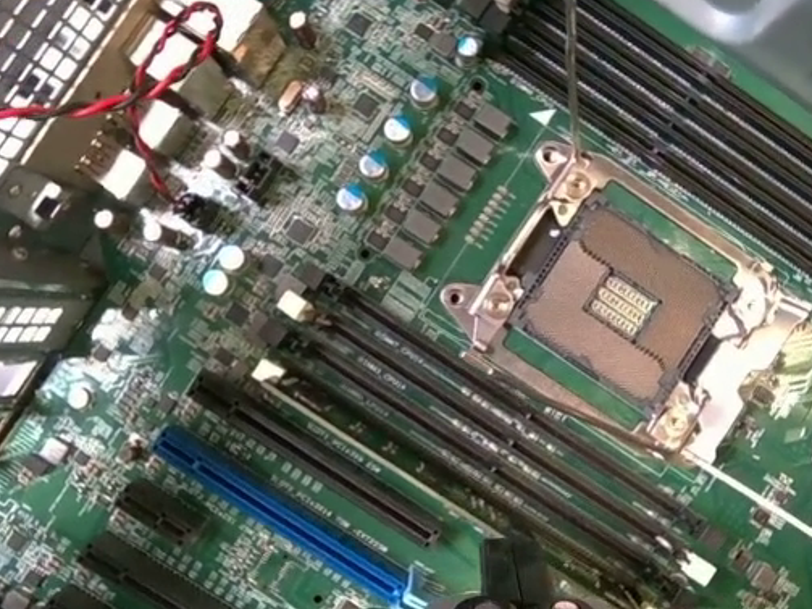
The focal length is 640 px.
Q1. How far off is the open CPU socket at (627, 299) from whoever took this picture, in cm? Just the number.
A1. 21.1

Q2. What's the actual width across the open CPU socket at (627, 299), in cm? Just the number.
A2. 8.7

